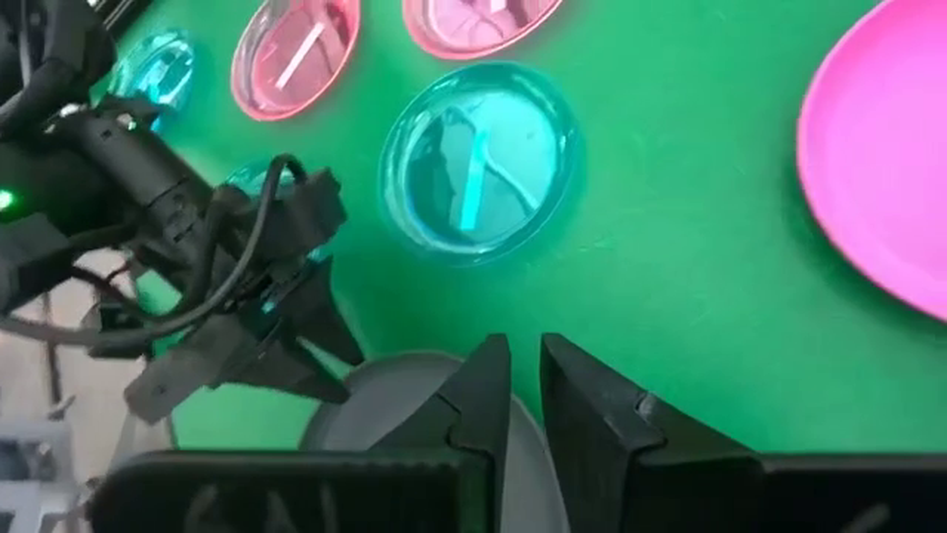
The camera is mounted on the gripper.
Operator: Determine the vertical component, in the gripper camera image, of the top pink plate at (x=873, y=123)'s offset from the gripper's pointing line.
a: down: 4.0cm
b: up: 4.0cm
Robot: b: up: 4.0cm
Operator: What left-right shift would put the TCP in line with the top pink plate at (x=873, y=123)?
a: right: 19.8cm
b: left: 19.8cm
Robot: a: right: 19.8cm
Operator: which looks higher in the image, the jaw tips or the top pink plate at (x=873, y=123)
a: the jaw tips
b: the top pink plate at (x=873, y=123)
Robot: b: the top pink plate at (x=873, y=123)
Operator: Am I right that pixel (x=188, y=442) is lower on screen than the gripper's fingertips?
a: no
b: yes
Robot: b: yes
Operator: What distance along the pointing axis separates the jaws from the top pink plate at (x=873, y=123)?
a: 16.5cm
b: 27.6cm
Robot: a: 16.5cm
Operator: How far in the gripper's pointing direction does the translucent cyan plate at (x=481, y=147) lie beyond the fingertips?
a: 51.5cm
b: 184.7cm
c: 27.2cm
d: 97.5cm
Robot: c: 27.2cm
